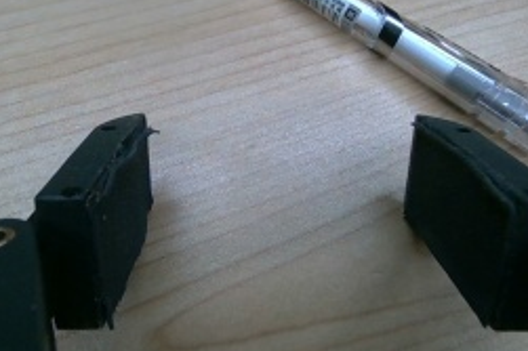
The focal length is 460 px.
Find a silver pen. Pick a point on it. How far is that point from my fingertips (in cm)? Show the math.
Where the fingertips would meet: at (274, 152), depth ~ 11.4 cm
Silver pen: at (512, 108), depth ~ 11.2 cm
Ahead = object depth - fingertip depth = 11.2 - 11.4 = -0.2 cm
Right of the fingertips ~ 5.9 cm
Down from the fingertips ~ -1.1 cm
Total distance = sqrt(ahead**2 + right**2 + down**2) = sqrt((-0.2)**2 + 5.9**2 + (-1.1)**2) = 6.0 cm
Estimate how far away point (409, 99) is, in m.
0.123
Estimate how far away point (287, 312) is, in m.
0.096
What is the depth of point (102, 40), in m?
0.132
